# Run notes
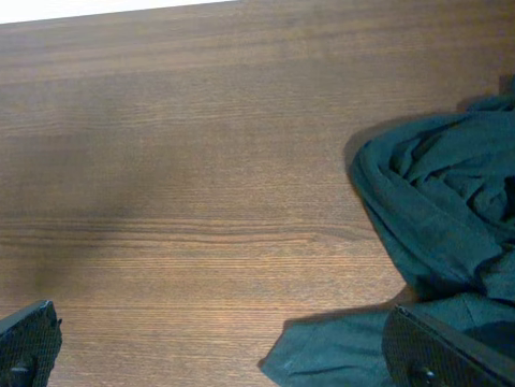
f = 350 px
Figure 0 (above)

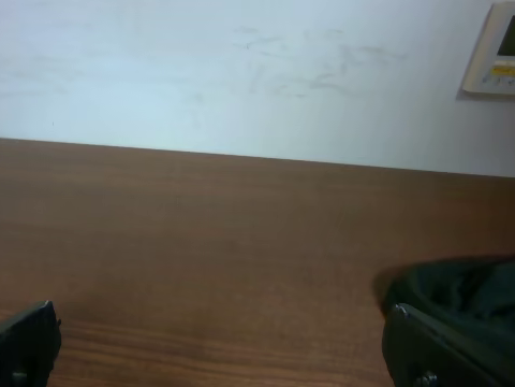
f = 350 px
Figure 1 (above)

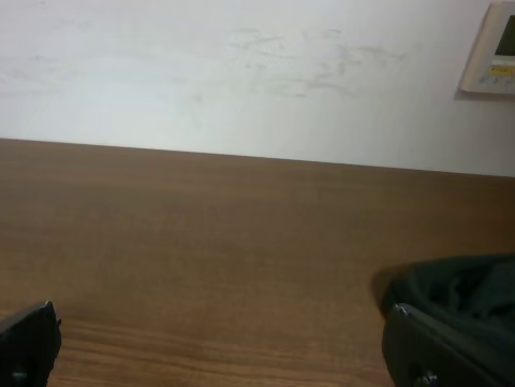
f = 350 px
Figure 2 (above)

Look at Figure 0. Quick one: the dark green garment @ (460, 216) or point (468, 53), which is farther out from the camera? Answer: point (468, 53)
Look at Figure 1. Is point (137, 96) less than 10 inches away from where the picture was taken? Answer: no
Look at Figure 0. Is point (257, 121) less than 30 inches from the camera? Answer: yes
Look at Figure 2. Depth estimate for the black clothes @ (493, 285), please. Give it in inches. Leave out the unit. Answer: 12.6
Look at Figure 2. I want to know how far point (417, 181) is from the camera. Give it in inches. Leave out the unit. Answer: 23.9
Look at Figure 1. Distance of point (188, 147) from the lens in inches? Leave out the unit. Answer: 24.6
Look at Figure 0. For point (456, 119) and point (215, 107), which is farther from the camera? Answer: point (215, 107)
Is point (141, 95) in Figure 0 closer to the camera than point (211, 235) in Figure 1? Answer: no
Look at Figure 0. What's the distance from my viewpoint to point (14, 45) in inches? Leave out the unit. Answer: 21.5
